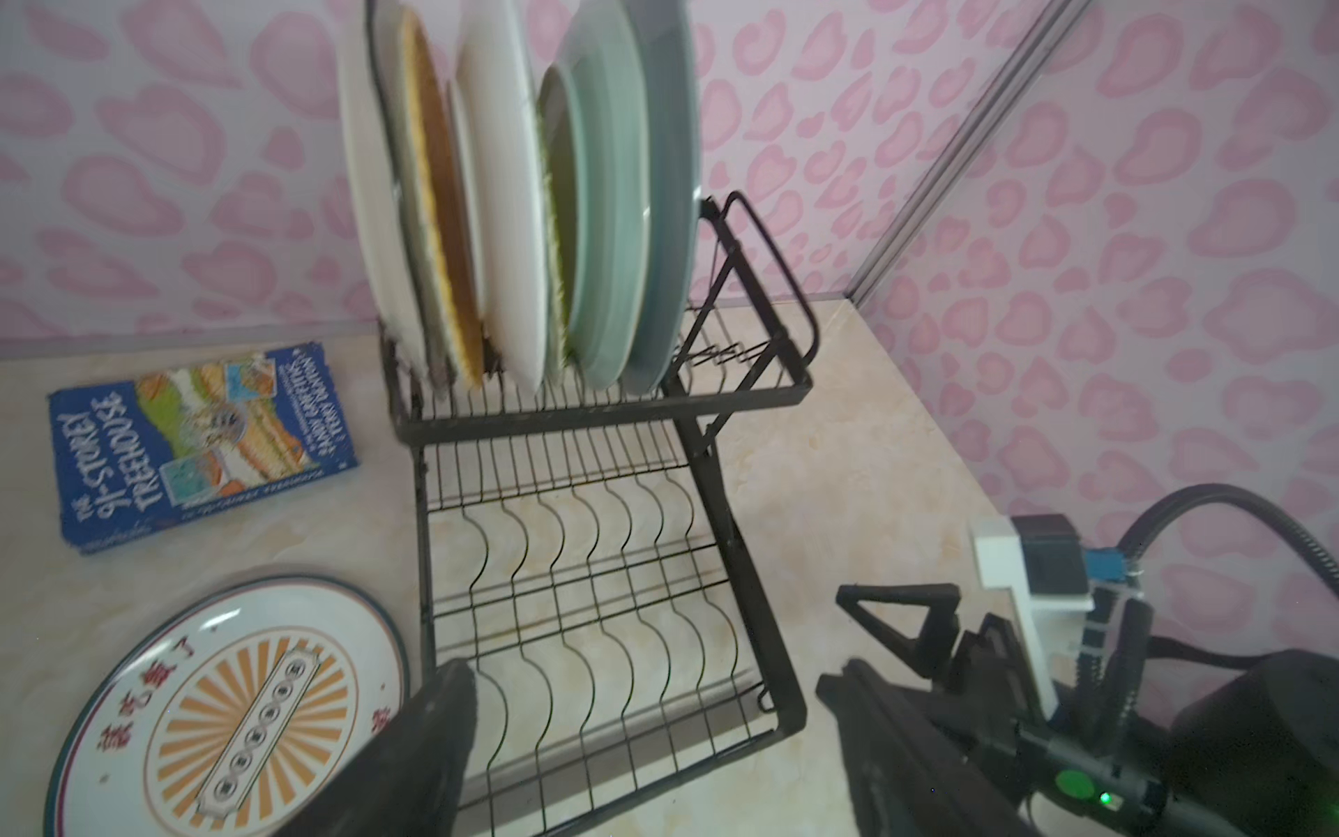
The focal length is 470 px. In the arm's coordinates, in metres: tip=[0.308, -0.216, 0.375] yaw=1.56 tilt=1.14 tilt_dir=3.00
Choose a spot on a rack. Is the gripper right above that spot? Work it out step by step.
Rack: pixel (593, 588)
Spot straight below the gripper: (526, 777)
Offset right in the picture ≈ 0.042 m
Offset up in the picture ≈ 0.139 m
Picture right, in the arm's axes = (cos(yaw), sin(yaw)) = (cos(1.56), sin(1.56)) = (0.011, 1.000)
Picture up, in the arm's axes = (-sin(yaw), cos(yaw)) = (-1.000, 0.011)
Move = offset right × picture right + offset up × picture up = 0.042 × (0.011, 1.000) + 0.139 × (-1.000, 0.011) = (-0.139, 0.044) m
Target = tip + move = (0.308, -0.216) + (-0.139, 0.044) = (0.169, -0.172) m
Length of the move = √((-0.139)² + 0.044²) = 0.146 m
Lined up (within 0.02 m)? 0.146 ≥ 0.02, so no
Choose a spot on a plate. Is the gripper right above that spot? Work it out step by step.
Plate: pixel (258, 690)
Spot straight below the gripper: (526, 777)
Offset right in the picture ≈ -0.207 m
Offset up in the picture ≈ 0.050 m
Picture right, in the arm's axes = (cos(yaw), sin(yaw)) = (cos(1.56), sin(1.56)) = (0.011, 1.000)
Picture up, in the arm's axes = (-sin(yaw), cos(yaw)) = (-1.000, 0.011)
Move = offset right × picture right + offset up × picture up = -0.207 × (0.011, 1.000) + 0.050 × (-1.000, 0.011) = (-0.052, -0.206) m
Target = tip + move = (0.308, -0.216) + (-0.052, -0.206) = (0.256, -0.422) m
Length of the move = √((-0.052)² + (-0.206)²) = 0.212 m
Lined up (within 0.02 m)? 0.212 ≥ 0.02, so no
